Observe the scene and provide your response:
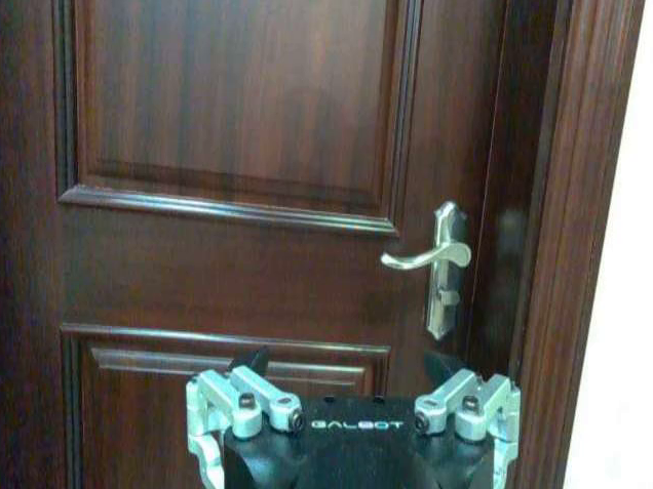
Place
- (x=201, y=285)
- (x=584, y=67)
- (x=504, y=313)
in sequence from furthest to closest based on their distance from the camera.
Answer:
(x=201, y=285)
(x=504, y=313)
(x=584, y=67)

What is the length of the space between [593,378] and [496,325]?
0.112 m

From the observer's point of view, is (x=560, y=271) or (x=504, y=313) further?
(x=504, y=313)

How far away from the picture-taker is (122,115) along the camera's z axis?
36.4 centimetres

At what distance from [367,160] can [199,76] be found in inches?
7.75

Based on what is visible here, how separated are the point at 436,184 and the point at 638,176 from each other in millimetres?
193

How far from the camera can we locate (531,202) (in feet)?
1.055

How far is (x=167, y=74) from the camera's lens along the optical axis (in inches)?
14.27

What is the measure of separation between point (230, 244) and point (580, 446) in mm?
427

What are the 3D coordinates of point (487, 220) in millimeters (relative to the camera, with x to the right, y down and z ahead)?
(186, -20, 386)

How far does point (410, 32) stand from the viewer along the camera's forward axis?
0.374m

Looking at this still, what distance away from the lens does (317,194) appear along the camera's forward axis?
0.388 meters

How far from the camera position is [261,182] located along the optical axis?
1.254 ft

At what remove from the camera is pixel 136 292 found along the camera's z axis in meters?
0.386

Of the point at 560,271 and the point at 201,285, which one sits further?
the point at 201,285

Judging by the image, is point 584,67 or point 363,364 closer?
point 584,67

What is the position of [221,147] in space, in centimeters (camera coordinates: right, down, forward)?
(-11.8, -8.2, 37.5)

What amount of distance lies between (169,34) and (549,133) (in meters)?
0.388

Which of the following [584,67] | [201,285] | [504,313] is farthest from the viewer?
[201,285]

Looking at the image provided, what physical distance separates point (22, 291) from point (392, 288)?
1.387 ft

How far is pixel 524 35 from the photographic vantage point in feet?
1.123

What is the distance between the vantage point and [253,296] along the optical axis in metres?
0.395

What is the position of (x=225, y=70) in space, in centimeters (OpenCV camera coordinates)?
(-11.0, -14.3, 36.6)
